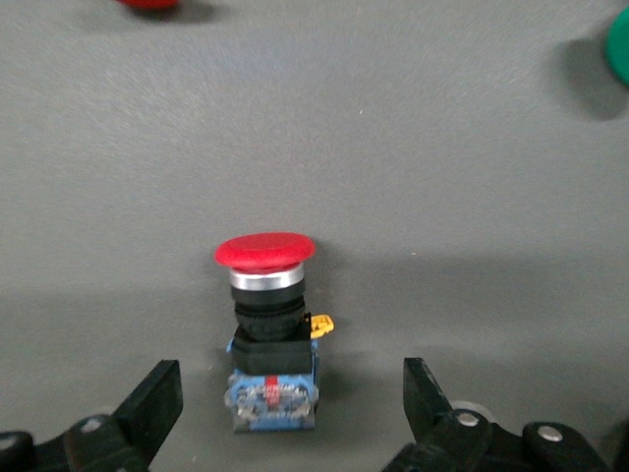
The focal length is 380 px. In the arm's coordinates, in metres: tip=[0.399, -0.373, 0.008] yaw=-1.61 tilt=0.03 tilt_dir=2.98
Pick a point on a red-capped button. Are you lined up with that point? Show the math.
Red-capped button: pixel (267, 315)
Going straight down, the gripper lands at: (293, 384)
Gap right in the image ≈ -0.008 m
Gap up in the image ≈ 0.036 m
Image right, in the arm's axes = (cos(yaw), sin(yaw)) = (cos(-1.61), sin(-1.61)) = (-0.039, -0.999)
Image up, in the arm's axes = (-sin(yaw), cos(yaw)) = (0.999, -0.039)
Move = gap right · image right + gap up · image up = -0.008 · (-0.039, -0.999) + 0.036 · (0.999, -0.039) = (0.036, 0.007) m
Goal = tip + move = (0.399, -0.373) + (0.036, 0.007) = (0.435, -0.366) m
Length of the move = √(0.036² + 0.007²) = 0.037 m
Lined up (within 0.02 m)? 0.037 ≥ 0.02, so no
